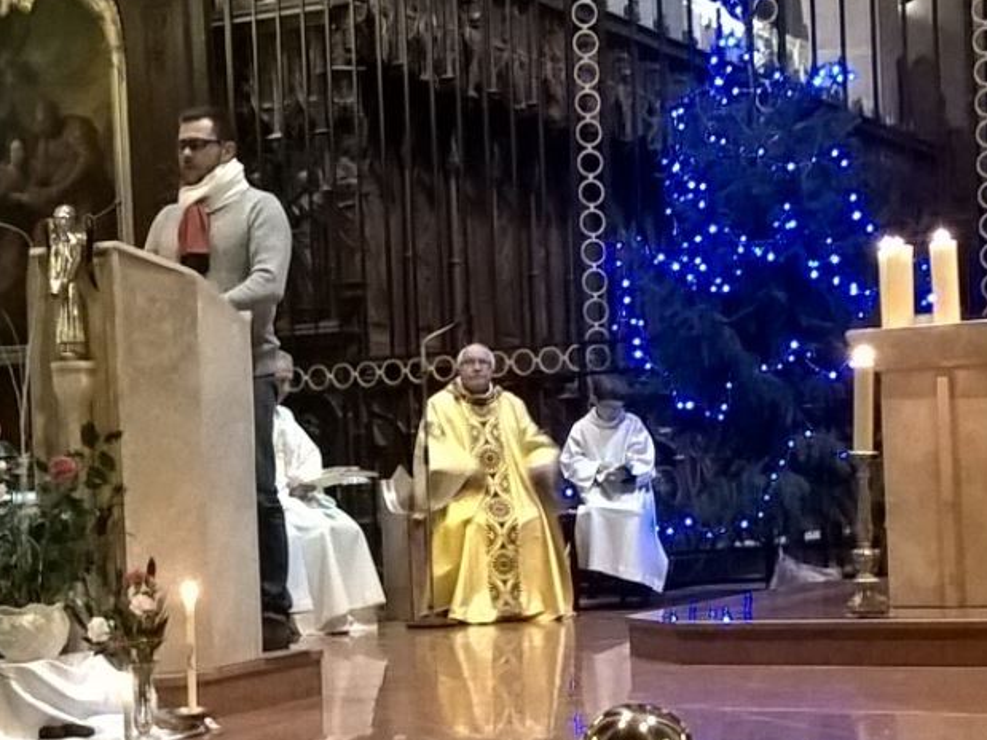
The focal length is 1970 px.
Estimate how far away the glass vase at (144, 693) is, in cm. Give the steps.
Edges: (142, 661), (147, 736)
Physical span ≈ 22.1 cm
Span in the image = √((147 - 142)² + (736 - 661)²) = 75 px
Depth = focal length · physical span / span in the image = 1970 · 22.1 / 75 = 580.5 cm
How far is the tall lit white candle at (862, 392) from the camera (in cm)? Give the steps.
Edges: (862, 343), (862, 454)
Physical span ≈ 37.9 cm
Span in the image = 454 - 343 = 111 px
Depth = focal length · physical span / span in the image = 1970 · 37.9 / 111 = 672.6 cm
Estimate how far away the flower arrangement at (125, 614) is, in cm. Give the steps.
Edges: (151, 558), (150, 665)
Physical span ≈ 30.9 cm
Span in the image = √((151 - 150)² + (665 - 558)²) = 107 px
Depth = focal length · physical span / span in the image = 1970 · 30.9 / 107 = 568.9 cm
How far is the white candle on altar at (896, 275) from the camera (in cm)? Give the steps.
Edges: (894, 234), (896, 328)
Physical span ≈ 32.3 cm
Span in the image = √((896 - 894)² + (328 - 234)²) = 94 px
Depth = focal length · physical span / span in the image = 1970 · 32.3 / 94 = 676.9 cm
